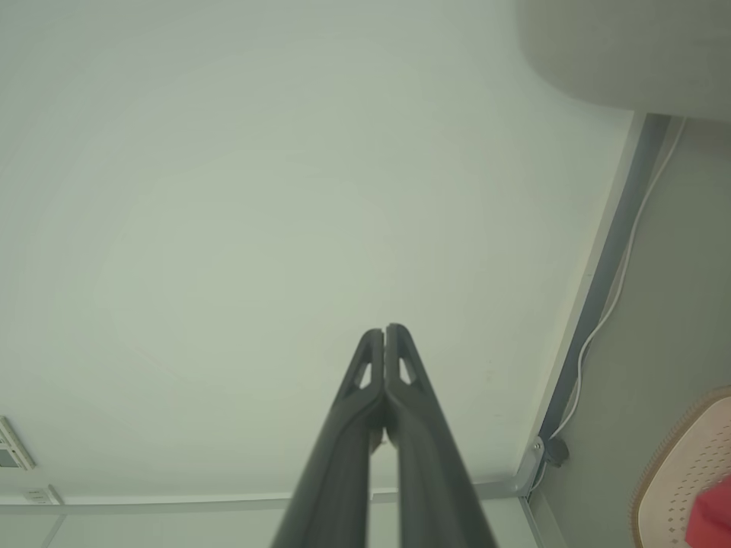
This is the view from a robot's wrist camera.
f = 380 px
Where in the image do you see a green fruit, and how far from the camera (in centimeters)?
I can't see the green fruit here.
Measure how far the surface at x=173, y=208 and the surface at x=155, y=417 are from each other.
In the real scene, the surface at x=173, y=208 and the surface at x=155, y=417 are separated by 45.7 cm, point to point.
At which pixel can you see the basket, and how far away, in centimeters?
x=702, y=450, 37.0 cm
